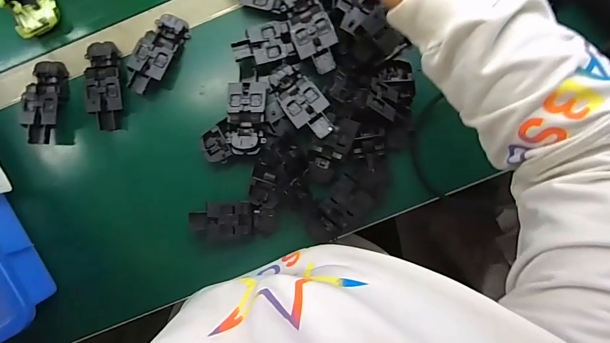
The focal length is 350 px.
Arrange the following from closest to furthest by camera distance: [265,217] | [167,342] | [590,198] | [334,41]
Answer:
1. [590,198]
2. [167,342]
3. [334,41]
4. [265,217]

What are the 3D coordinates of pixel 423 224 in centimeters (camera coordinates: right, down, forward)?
(36.0, 16.0, 111.5)

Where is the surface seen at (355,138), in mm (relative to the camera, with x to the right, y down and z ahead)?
(57, -37, 405)

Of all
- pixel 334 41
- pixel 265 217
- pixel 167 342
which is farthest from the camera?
pixel 265 217

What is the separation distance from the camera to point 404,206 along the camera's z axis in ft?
1.416

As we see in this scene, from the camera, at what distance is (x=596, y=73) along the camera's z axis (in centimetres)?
24.7

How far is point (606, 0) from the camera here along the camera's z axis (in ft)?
1.300

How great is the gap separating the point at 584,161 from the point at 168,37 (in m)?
0.408

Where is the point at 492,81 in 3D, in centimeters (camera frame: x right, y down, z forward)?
(13.6, -6.6, 26.4)

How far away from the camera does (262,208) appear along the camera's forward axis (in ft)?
1.330

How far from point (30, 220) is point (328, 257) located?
36.6 cm

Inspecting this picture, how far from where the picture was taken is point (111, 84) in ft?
1.271

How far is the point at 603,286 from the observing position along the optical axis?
0.212m

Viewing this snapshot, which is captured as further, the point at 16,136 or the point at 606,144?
the point at 16,136

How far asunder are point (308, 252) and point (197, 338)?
0.149 m

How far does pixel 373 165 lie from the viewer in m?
0.416

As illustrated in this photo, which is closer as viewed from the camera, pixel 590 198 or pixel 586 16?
pixel 590 198

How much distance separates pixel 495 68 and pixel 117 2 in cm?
45.1

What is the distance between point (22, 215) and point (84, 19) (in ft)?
0.846

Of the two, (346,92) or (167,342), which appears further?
(346,92)

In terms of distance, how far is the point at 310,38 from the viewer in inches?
14.80

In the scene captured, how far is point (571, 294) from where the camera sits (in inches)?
8.85

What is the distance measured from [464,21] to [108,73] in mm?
365
